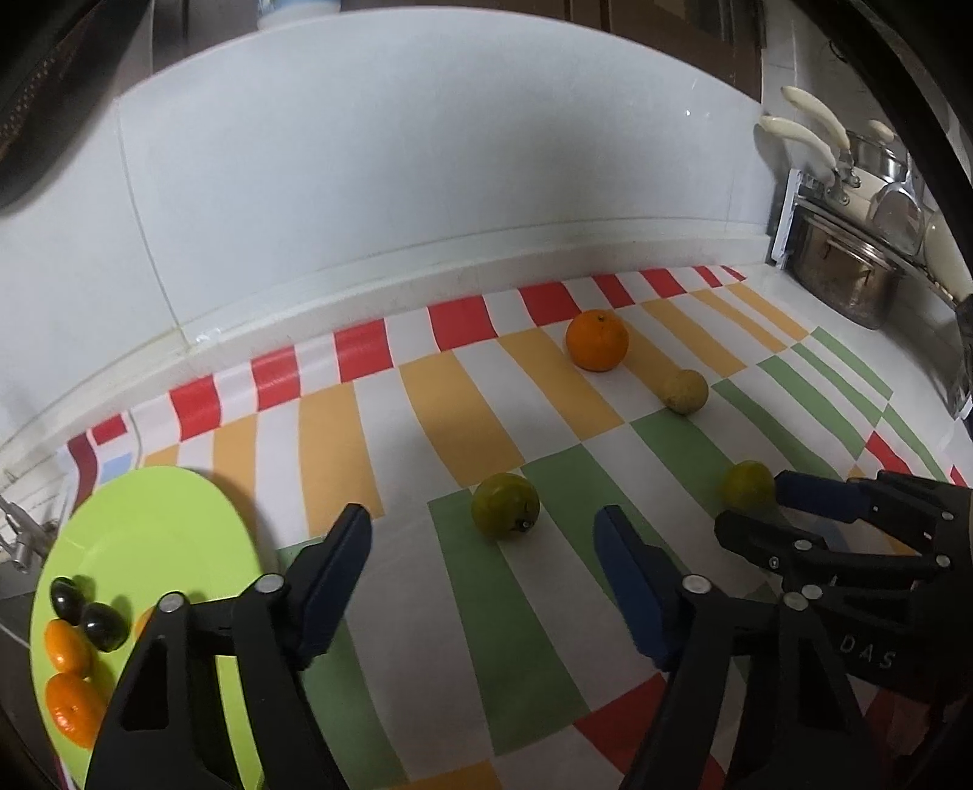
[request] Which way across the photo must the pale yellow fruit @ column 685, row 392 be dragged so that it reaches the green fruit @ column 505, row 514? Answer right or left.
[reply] left
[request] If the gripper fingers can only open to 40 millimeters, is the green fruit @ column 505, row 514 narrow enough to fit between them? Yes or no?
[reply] yes
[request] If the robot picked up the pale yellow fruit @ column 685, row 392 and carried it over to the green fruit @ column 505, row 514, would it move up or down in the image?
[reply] down
